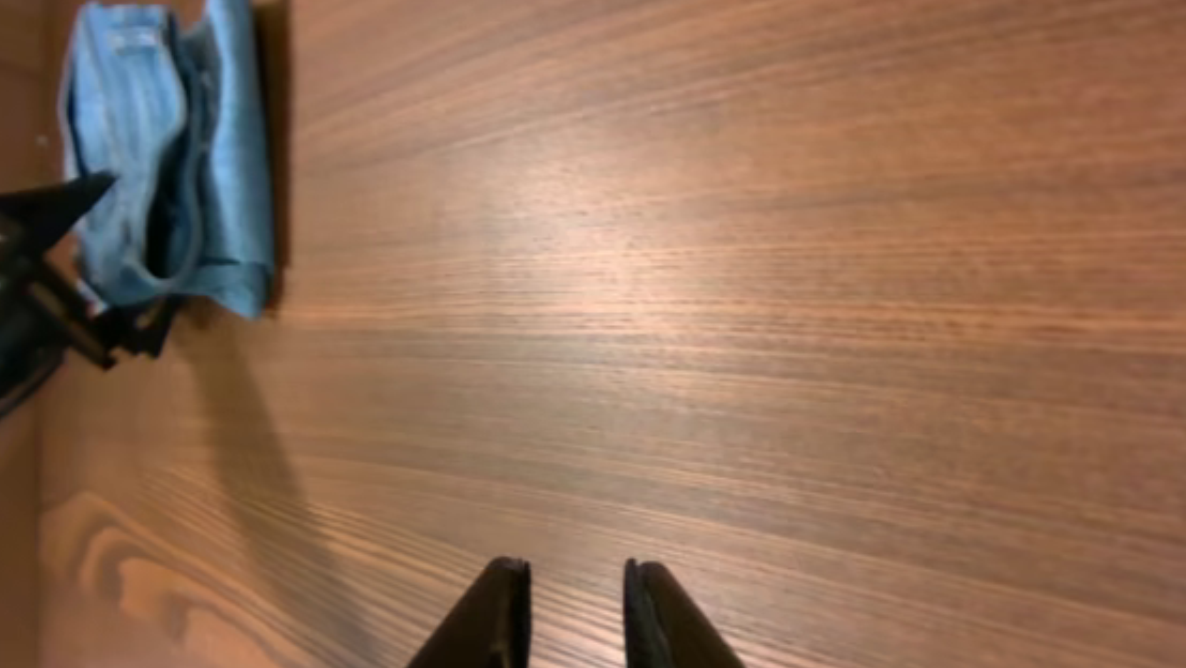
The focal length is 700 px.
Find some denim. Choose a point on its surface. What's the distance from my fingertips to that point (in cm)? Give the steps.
Where the fingertips would meet: at (574, 591), depth ≈ 9.5 cm
Denim: at (161, 101), depth ≈ 46.7 cm
Ahead = object depth - fingertip depth = 46.7 - 9.5 = 37.2 cm
Right of the fingertips ≈ -28.1 cm
Down from the fingertips ≈ -19.4 cm
Distance = sqrt(ahead^2 + right^2 + down^2) = sqrt(37.2^2 + (-28.1)^2 + (-19.4)^2) = 50.5 cm
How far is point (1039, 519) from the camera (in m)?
0.230
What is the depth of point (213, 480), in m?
0.533
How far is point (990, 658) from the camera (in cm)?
23.8
